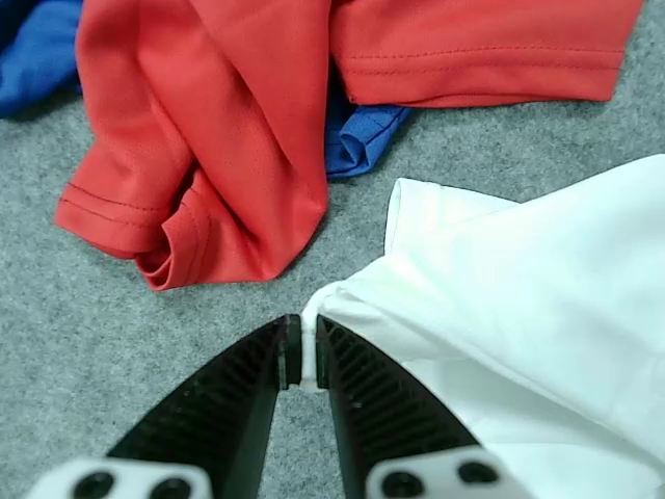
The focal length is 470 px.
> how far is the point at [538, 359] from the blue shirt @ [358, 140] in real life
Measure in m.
0.099 m
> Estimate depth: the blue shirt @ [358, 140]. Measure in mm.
178 mm
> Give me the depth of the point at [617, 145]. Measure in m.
0.186 m
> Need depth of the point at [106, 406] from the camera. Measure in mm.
206 mm
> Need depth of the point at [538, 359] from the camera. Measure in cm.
16.1 cm
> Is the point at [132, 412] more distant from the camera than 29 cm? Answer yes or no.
no
